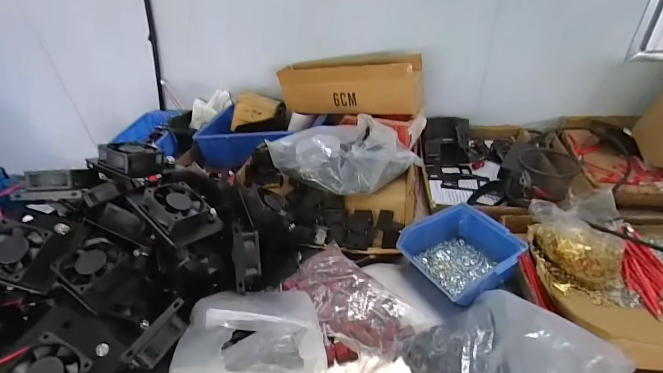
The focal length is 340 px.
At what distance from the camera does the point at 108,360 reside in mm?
399

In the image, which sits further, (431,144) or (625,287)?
(431,144)

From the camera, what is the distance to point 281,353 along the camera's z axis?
36.9cm

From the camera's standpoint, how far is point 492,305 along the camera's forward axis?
0.399 m

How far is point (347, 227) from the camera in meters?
0.556

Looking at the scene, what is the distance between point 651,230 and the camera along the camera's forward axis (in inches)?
20.77

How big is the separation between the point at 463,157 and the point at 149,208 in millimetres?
614

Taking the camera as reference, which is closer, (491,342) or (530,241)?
(491,342)

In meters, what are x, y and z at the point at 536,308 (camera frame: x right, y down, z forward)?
(0.205, 0.123, 0.346)

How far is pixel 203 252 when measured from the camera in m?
0.449

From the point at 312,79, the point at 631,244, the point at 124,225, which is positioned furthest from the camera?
the point at 312,79

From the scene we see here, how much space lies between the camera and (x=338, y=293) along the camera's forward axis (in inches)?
18.15

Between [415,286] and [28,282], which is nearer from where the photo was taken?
[28,282]

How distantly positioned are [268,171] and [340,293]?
299mm

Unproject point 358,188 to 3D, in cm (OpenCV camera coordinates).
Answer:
(4.4, 0.3, 56.2)

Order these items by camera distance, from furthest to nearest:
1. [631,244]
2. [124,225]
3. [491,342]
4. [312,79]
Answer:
[312,79]
[631,244]
[124,225]
[491,342]

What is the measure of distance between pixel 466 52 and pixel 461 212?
42.2cm

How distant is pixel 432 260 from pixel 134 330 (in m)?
0.417

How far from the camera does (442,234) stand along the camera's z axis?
0.558 m

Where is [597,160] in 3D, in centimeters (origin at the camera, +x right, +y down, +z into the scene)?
(55.3, -5.5, 71.5)

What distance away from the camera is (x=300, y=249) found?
56.0 centimetres

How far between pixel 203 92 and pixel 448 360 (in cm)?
93.0

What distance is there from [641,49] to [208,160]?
3.036 ft
